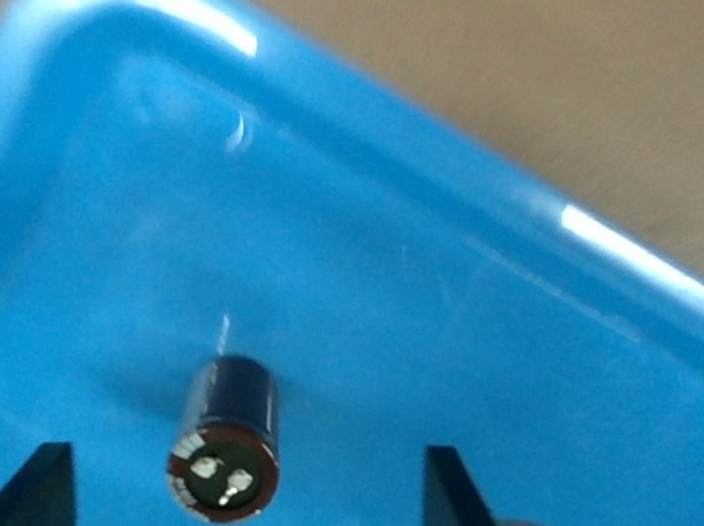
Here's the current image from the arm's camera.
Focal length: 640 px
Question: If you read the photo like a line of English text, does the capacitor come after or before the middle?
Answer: before

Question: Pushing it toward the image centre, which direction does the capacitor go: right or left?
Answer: right

